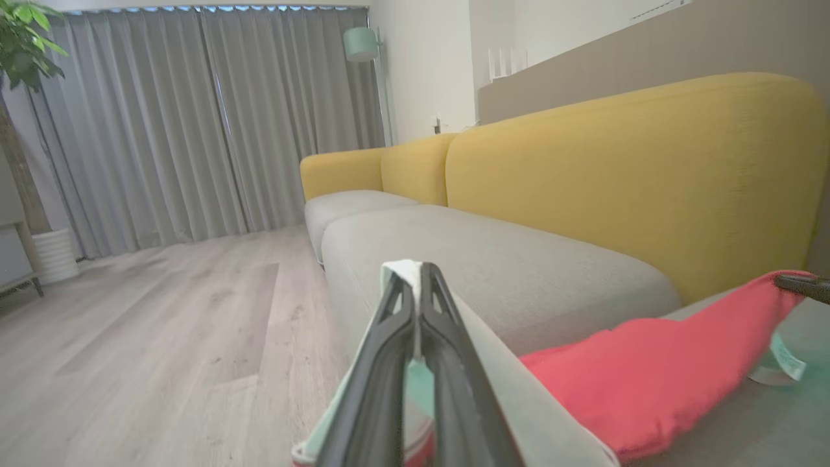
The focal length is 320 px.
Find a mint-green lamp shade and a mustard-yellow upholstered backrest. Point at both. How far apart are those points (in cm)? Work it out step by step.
Mint-green lamp shade: pixel (361, 43), depth ≈ 267.8 cm
Mustard-yellow upholstered backrest: pixel (636, 168), depth ≈ 63.6 cm
Difference across the image ≈ 183.4 cm
Depth difference = 267.8 - 63.6 = 204.2 cm
Straight-line distance = √(difference across the image² + depth difference²) = √(183.4² + 204.2²) = 274.5 cm
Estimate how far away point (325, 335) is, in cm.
111.8
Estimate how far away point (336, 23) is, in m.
3.099
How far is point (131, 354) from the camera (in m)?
1.118
